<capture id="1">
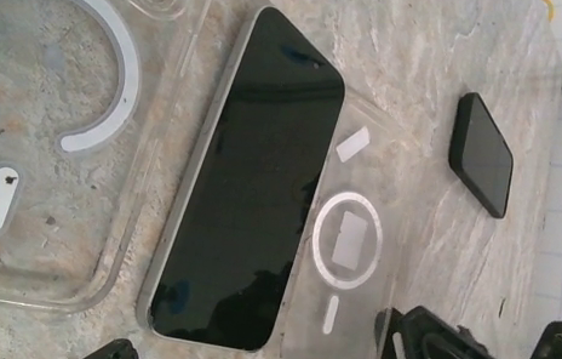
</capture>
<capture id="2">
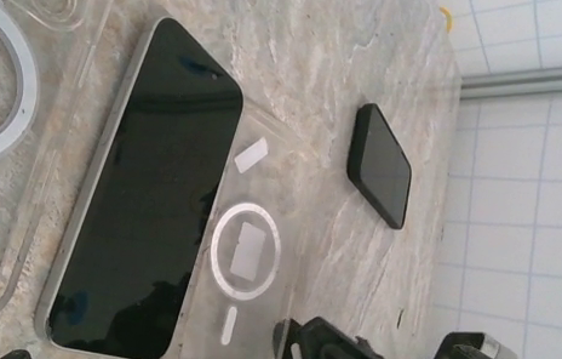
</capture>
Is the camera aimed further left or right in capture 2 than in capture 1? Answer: right
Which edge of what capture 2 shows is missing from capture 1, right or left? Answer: right
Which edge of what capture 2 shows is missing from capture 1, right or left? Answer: right
